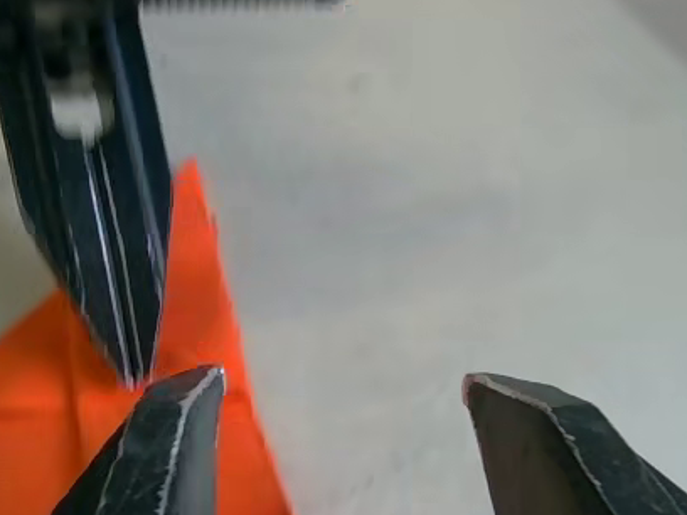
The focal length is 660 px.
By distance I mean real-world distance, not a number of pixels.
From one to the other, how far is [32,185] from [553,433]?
102 mm

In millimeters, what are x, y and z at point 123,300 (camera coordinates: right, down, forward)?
(-43, 8, 127)

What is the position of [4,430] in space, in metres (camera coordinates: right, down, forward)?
(-0.064, 0.032, 0.118)

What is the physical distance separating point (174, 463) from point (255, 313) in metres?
0.08

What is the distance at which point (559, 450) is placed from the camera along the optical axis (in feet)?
0.24

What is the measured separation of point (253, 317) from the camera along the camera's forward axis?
14.3cm

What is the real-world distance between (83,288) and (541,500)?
0.09 metres

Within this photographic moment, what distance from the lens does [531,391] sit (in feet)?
0.29

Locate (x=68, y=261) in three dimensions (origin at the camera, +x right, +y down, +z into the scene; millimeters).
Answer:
(-52, 1, 122)

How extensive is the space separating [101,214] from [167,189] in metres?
0.01

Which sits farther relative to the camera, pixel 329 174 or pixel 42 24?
pixel 329 174

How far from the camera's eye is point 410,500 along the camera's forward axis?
123 mm

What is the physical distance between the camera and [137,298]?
0.13 meters

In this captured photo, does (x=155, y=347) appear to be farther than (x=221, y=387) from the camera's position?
Yes

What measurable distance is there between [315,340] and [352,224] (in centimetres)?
3.6

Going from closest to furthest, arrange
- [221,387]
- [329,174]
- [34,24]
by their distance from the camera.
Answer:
[221,387]
[34,24]
[329,174]

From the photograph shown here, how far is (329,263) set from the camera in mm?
157

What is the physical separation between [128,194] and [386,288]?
62 mm

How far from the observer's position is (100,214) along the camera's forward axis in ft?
0.41

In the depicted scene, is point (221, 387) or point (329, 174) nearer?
point (221, 387)

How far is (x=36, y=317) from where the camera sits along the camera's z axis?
5.25 inches

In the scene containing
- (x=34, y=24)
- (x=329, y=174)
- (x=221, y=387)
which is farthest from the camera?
(x=329, y=174)

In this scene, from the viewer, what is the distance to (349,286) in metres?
0.15
